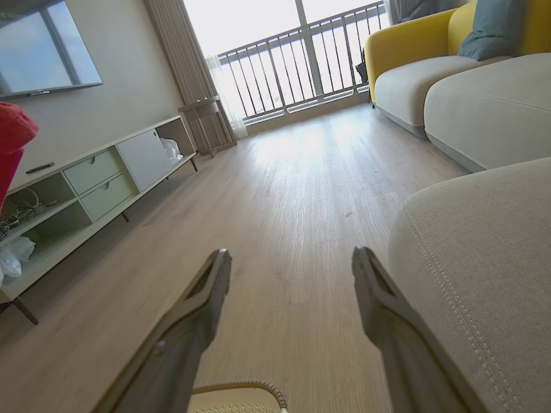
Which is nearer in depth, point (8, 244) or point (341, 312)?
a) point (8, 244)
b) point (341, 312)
b
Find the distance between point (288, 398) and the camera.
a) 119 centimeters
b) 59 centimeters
b
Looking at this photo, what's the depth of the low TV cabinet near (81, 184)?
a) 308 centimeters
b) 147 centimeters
b
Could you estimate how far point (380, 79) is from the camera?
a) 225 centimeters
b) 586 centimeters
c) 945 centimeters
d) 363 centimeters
a
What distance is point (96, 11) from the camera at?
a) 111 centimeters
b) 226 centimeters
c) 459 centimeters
b
